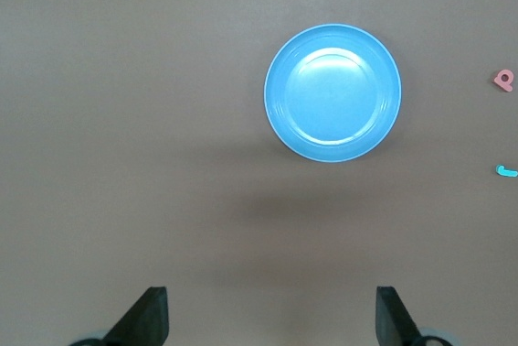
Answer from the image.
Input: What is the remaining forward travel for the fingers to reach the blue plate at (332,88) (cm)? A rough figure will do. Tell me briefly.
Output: Approx. 38cm.
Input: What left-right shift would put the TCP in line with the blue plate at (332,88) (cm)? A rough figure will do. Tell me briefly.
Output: Something like 6cm to the right.
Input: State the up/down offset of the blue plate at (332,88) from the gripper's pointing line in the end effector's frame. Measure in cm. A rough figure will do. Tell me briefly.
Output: Approximately 14cm up.
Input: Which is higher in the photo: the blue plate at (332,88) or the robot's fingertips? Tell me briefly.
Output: The blue plate at (332,88) is higher in the photo.
